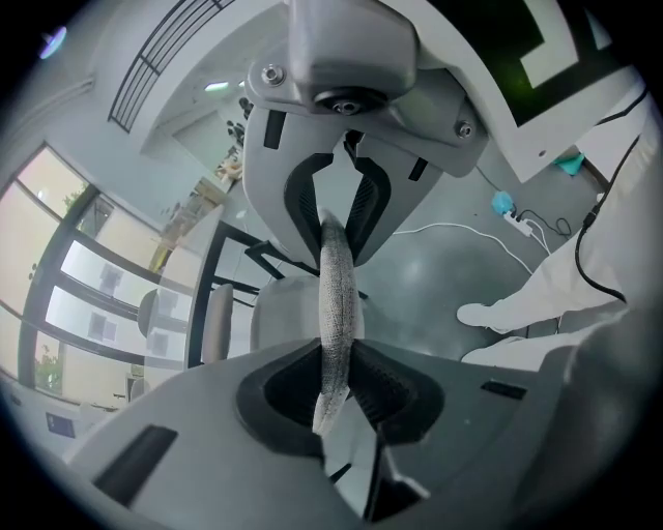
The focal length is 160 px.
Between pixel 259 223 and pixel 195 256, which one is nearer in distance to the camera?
pixel 195 256

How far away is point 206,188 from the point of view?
312.5 centimetres

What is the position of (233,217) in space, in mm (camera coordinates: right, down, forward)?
(-1758, -772, 2401)

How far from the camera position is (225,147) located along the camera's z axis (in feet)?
14.709

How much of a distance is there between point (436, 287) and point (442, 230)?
37.5cm

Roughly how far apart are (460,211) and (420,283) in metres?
0.580

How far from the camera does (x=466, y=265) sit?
0.726 meters

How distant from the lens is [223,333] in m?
0.625

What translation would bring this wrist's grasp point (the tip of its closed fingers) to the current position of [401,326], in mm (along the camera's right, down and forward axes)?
(350, 293, 654)

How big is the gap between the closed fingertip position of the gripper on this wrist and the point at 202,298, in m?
0.425

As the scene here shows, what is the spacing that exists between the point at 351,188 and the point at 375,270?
0.889m

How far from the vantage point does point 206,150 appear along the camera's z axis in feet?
12.002

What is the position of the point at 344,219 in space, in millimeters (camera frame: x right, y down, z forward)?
(84, -352, 1274)

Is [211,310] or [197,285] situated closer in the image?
[197,285]

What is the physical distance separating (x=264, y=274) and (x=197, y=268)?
107.7 centimetres

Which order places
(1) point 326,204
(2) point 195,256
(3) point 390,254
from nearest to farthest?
(2) point 195,256, (3) point 390,254, (1) point 326,204

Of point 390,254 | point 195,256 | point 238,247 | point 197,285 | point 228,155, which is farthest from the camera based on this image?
point 228,155

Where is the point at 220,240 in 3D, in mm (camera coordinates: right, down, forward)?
(-375, -70, 444)

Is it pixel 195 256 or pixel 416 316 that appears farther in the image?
pixel 416 316

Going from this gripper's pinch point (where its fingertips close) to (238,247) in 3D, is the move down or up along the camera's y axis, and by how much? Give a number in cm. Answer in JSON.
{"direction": "up", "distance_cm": 23.4}

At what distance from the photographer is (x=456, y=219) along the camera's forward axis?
84.3 centimetres

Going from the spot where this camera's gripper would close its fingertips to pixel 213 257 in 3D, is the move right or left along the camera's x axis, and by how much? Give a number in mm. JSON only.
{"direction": "left", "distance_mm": 373}

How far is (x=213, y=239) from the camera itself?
15.97 inches

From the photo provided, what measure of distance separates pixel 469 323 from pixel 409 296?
1.136ft

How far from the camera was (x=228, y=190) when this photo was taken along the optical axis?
3.850 metres

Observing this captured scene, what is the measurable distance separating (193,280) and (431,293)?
1.009m

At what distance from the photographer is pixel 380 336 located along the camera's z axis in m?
0.787
